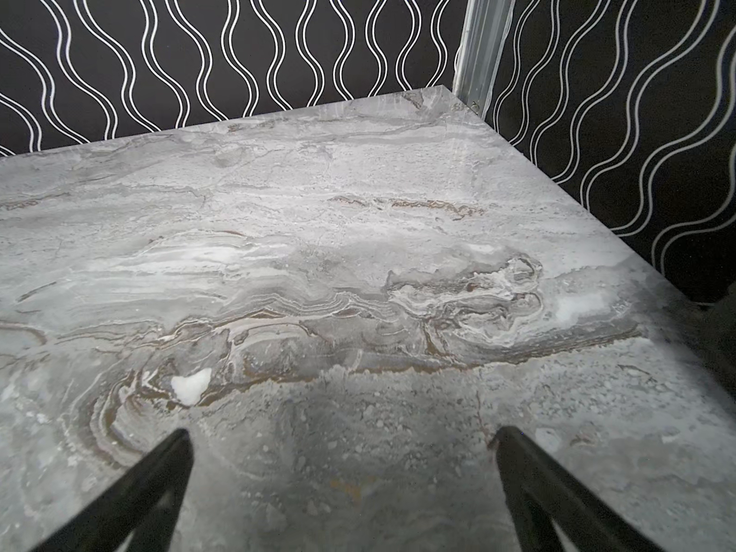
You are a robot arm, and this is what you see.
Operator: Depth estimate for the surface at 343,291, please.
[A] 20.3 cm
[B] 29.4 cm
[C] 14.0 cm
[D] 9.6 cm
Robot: A
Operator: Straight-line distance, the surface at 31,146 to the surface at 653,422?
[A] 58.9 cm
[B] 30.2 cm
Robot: A
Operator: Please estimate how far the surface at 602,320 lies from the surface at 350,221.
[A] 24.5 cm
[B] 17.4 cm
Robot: B
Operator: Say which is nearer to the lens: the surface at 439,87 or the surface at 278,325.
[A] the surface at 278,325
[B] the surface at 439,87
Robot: A
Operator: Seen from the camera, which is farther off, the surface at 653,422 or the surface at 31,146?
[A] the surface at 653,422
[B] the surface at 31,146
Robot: B
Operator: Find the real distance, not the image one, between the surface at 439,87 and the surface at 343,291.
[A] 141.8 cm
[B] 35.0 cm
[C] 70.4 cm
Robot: B
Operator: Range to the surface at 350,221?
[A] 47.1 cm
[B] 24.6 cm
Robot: B
